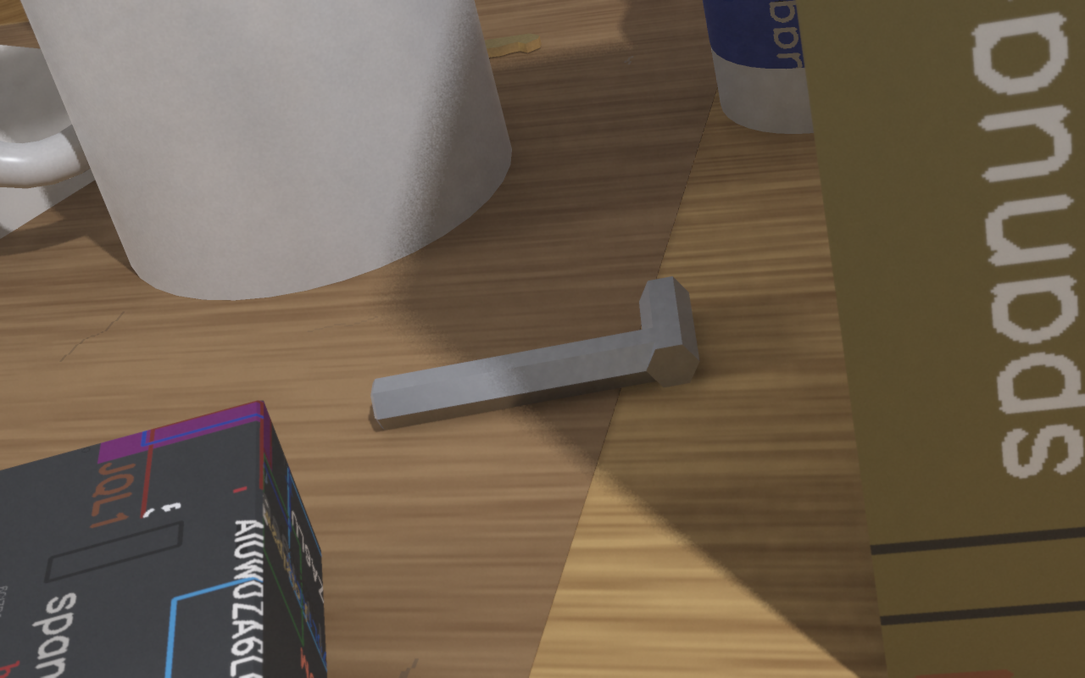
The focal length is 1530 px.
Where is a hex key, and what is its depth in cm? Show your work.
Pixel: (552, 368)
Edges: (372, 384), (693, 327)
Apparent size = √((693 - 372)² + (384 - 327)²) = 326 px
Actual size ≈ 5.5 cm
Depth = focal length · actual size / apparent size = 1530 · 5.5 / 326 = 25.8 cm
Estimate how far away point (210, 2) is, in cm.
27.9
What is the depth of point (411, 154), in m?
0.307
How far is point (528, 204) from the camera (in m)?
0.322
